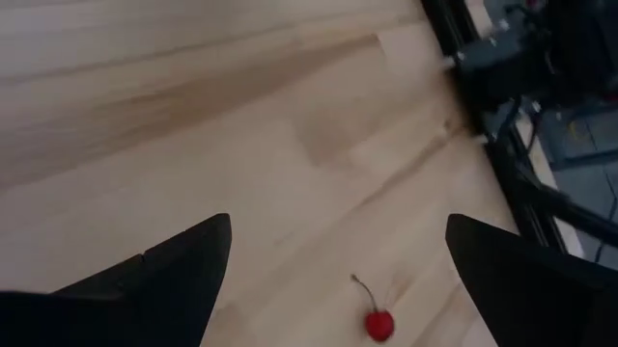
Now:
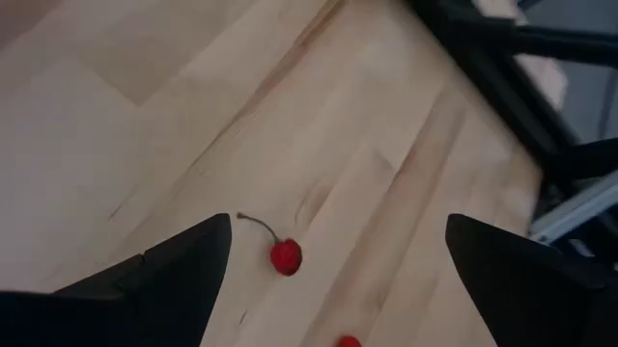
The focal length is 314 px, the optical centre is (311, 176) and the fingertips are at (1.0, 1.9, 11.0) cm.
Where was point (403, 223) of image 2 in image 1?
[455, 329]
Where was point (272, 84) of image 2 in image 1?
[397, 181]
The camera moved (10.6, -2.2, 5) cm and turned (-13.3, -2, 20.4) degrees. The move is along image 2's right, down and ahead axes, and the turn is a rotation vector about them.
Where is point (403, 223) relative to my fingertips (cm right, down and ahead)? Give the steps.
Match in image 1: (455, 329)
Lens distortion: small
With the camera's turn undone = (455, 329) rotated by (13.3, 2, -20.4) degrees = (489, 193)
Parallax in x = 489 − 403 = 86 px
Pixels from centre = 489 − 311 = 178 px
Depth = (focal length × move right − pixels from centre × move ahead) / parallax = (314 × 10.6 − 178 × 5) / 86 = (3328.4 − 890) / 86 = 2438.4 / 86 = 28.4 cm
Right of the camera = (x − centre x) × depth / focal length = (403 − 311) × 28.4 / 314 = 8.3 cm
Down from the camera = (y − centre y) × depth / focal length = (223 − 176) × 28.4 / 314 = 4.3 cm
Offset = (right, down, depth) − fingertips = (8.3, 4.3, 28.4) − (1.0, 1.9, 11.0) = (7.3, 2.4, 17.4) cm
Would closing now pinch that exact spot? no
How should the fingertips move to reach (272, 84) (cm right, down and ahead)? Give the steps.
Match in image 1: (397, 181)
Lens distortion: small
With the camera's turn undone = (397, 181) rotated by (13.3, 2, -20.4) degrees = (395, 74)
Parallax in x = 395 − 272 = 123 px
Pixels from centre = 395 − 311 = 84 px
Depth = (focal length × move right − pixels from centre × move ahead) / parallax = (314 × 10.6 − 84 × 5) / 123 = (3328.4 − 420) / 123 = 2908.4 / 123 = 23.6 cm
Right of the camera = (x − centre x) × depth / focal length = (272 − 311) × 23.6 / 314 = -2.9 cm
Down from the camera = (y − centre y) × depth / focal length = (84 − 176) × 23.6 / 314 = -6.9 cm
Offset = (right, down, depth) − fingertips = (-2.9, -6.9, 23.6) − (1.0, 1.9, 11.0) = (-3.9, -8.8, 12.6) cm
Would closing now pinch that exact spot? no
